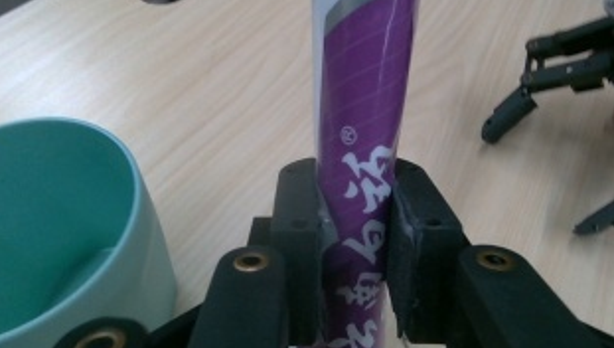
For this photo, is pixel column 338, row 234 or pixel column 192, row 40 closer to the camera? pixel column 338, row 234
How far off is pixel column 490, row 226 from whoever took this picture in cm? 26.5 cm
What is the depth value of pixel column 352, row 226 in cm? 7.9 cm
does pixel column 354, row 277 exceed 5 cm in distance from the camera
(yes/no) yes
